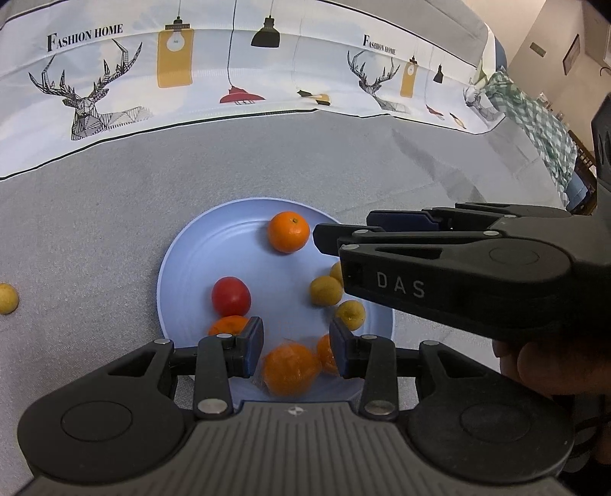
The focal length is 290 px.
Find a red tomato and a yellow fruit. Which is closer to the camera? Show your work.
Red tomato: at (230, 293), depth ≈ 21.1 cm
Yellow fruit: at (325, 290), depth ≈ 24.3 cm
Depths: 21.1 < 24.3
Closer: red tomato
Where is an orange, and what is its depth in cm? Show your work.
Position in the image: (287, 229)
Opposite edges: (273, 247), (303, 217)
Size in pixels = √((303 - 273)² + (247 - 217)²) = 42 px
Real size ≈ 4.0 cm
Depth = focal length × real size / size in pixels = 290 × 4.0 / 42 = 27.6 cm
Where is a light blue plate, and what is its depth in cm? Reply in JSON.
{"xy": [225, 242], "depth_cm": 25.9}
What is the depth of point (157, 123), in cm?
33.3
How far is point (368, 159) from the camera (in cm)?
42.4
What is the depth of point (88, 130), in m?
0.291
